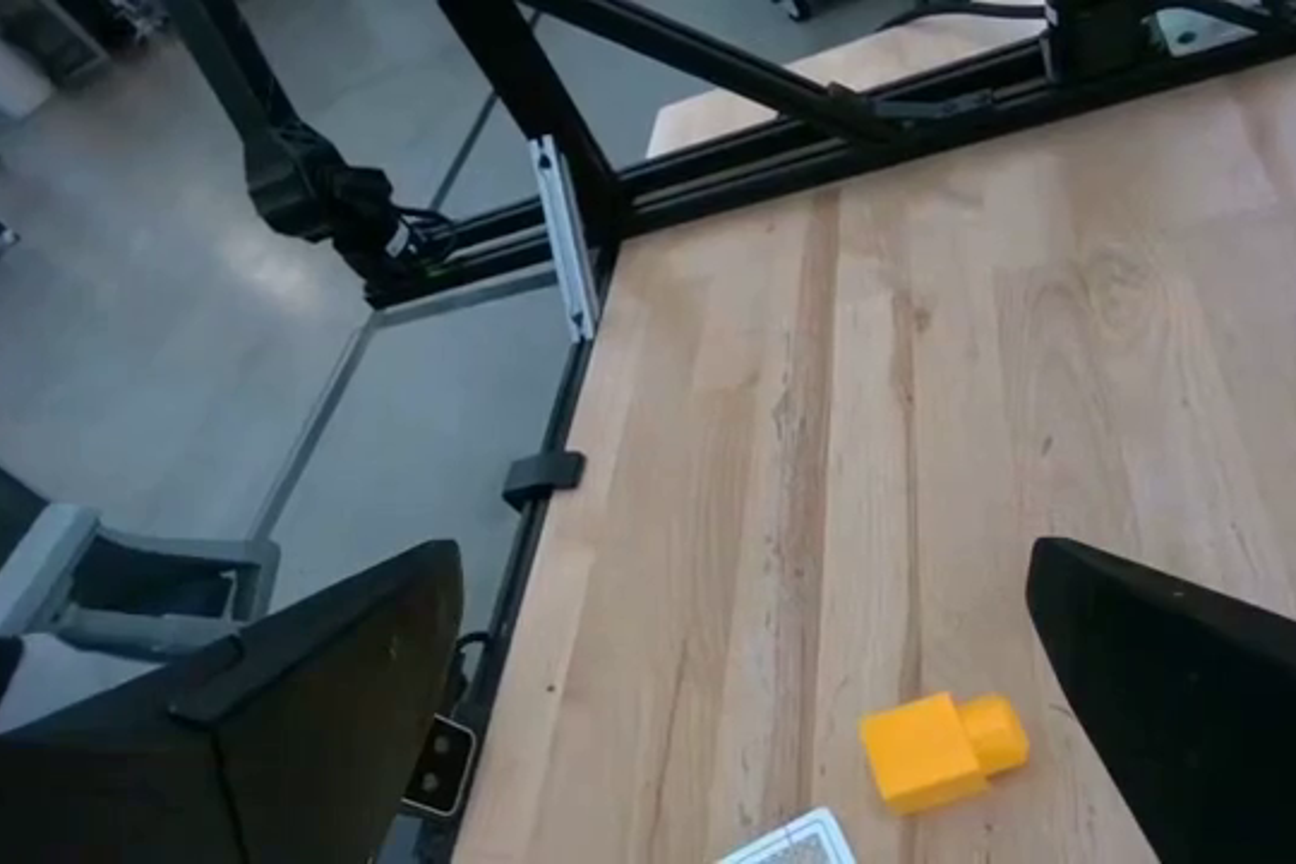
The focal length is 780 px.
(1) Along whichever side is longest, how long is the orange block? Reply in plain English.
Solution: Along its longest axis, the orange block measures 5.7 centimeters.
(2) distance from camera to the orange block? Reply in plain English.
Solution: Relative to the camera, the orange block sits at a depth of 29.0 centimeters.
